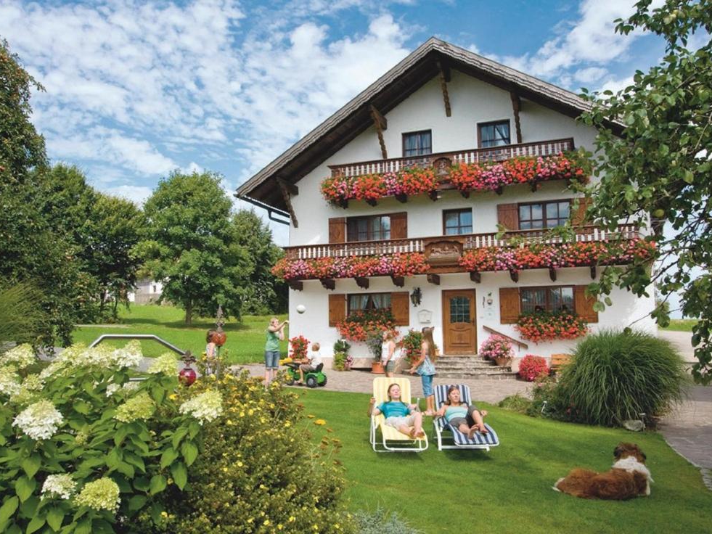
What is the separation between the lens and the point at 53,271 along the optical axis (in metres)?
13.9

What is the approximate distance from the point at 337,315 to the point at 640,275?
17.5m

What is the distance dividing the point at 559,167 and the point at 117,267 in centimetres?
3451

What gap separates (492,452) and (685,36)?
20.7 ft

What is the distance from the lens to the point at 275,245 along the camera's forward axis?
49.9 meters

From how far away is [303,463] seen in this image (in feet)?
16.2

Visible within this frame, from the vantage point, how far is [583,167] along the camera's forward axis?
16.3 feet

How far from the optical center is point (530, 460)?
852 cm

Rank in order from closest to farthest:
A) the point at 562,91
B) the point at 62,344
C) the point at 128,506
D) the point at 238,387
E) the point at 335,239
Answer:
the point at 128,506 → the point at 238,387 → the point at 62,344 → the point at 562,91 → the point at 335,239

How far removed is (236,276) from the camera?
4115cm

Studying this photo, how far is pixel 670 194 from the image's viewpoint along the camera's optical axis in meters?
4.47

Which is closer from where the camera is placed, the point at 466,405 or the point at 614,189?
the point at 614,189

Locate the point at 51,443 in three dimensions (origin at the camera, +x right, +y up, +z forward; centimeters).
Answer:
(-183, -107, 341)

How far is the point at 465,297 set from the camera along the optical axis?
66.9 ft

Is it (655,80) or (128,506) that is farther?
(655,80)

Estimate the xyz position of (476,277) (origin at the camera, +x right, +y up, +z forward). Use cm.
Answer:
(420, -37, 1969)

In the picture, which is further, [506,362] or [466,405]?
[506,362]

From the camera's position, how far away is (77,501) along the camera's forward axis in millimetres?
3251

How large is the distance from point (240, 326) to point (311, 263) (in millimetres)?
20946

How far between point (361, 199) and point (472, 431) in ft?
45.1

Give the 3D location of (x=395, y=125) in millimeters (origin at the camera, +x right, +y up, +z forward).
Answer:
(1508, 5450, 21704)

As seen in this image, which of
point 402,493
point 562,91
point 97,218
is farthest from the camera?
point 97,218

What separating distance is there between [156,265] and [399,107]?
23.9 metres
